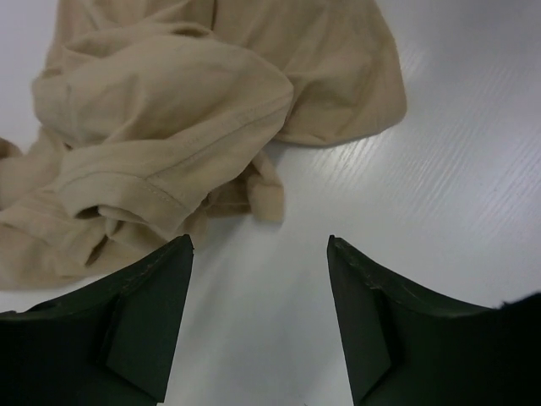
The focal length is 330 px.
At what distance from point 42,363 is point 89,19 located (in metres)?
0.32

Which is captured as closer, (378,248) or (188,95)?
(188,95)

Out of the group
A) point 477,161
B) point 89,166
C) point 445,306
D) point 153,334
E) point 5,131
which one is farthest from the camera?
point 5,131

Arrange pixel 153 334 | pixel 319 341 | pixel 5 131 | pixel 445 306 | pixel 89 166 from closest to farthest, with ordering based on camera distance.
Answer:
pixel 445 306
pixel 153 334
pixel 89 166
pixel 319 341
pixel 5 131

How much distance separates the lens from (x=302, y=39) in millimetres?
264

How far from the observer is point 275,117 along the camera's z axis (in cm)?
20.9

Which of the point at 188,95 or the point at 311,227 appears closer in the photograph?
the point at 188,95

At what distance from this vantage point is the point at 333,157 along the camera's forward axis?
0.27 metres

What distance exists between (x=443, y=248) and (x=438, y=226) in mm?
18

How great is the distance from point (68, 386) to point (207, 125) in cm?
14.5

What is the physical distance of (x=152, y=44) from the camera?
20.1 centimetres

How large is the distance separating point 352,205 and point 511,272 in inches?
5.16

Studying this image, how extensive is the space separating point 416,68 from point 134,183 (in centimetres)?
22.8

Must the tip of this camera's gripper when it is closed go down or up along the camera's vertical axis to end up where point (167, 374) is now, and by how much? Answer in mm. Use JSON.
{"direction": "down", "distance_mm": 42}

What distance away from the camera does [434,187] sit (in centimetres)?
26.1

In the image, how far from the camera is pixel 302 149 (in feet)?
0.91

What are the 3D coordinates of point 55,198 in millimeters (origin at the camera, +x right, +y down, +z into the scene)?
(-187, -4, 280)

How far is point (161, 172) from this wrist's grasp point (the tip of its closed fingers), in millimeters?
61

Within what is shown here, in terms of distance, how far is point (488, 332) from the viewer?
0.145 ft

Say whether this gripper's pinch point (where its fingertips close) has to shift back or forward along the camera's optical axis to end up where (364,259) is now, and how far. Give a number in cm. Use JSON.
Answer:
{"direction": "back", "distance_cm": 3.8}

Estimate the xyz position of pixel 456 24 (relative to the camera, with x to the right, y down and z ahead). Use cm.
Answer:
(14.2, -13.9, 25.5)

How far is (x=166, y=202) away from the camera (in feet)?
0.55

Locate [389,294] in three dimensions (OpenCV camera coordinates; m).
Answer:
(0.028, 0.022, 0.081)

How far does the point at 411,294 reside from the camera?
0.262 ft

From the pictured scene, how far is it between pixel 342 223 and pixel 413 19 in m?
0.17

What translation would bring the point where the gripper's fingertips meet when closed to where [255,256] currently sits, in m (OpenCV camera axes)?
(-0.009, 0.027, 0.136)

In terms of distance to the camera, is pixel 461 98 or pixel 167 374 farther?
pixel 461 98
